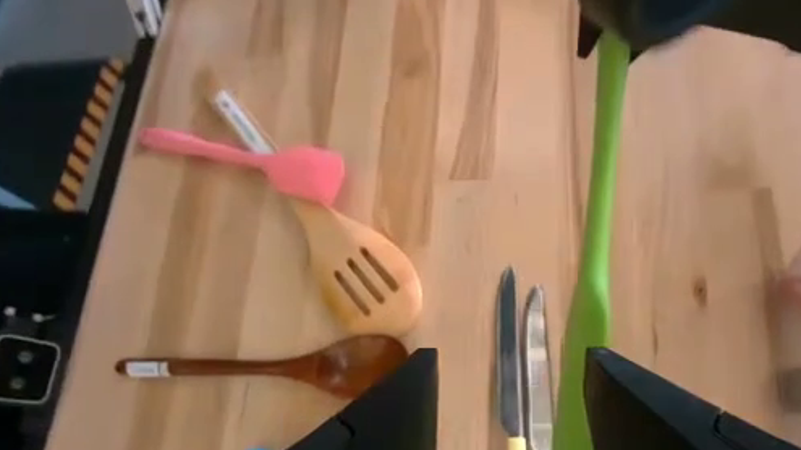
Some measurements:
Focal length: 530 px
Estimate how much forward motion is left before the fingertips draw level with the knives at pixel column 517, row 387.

Around 0.179 meters forward.

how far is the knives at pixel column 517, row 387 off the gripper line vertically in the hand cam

Just 0.112 meters down.

